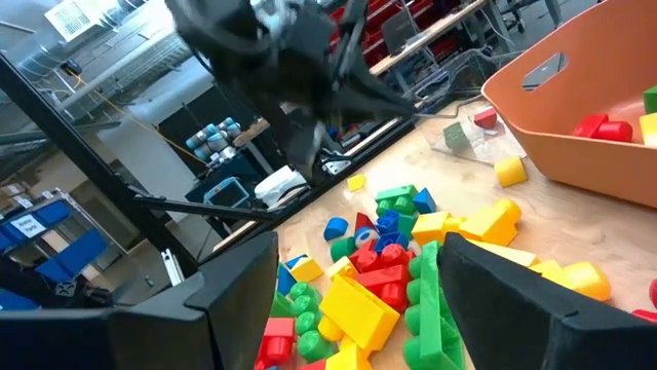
Question: Does shifting the small yellow round block seen at (509, 169) leftward increase its distance from the gripper?
(1) No
(2) Yes
Answer: (1) No

Question: For moving the small yellow round block seen at (509, 169) to the small blue block seen at (339, 225), state the direction in the image: up or down.
(1) up
(2) down
Answer: (2) down

Question: Going by the image alone, is the small blue block seen at (339, 225) on the right or the left of the small yellow round block seen at (509, 169)?
(1) left
(2) right
Answer: (1) left

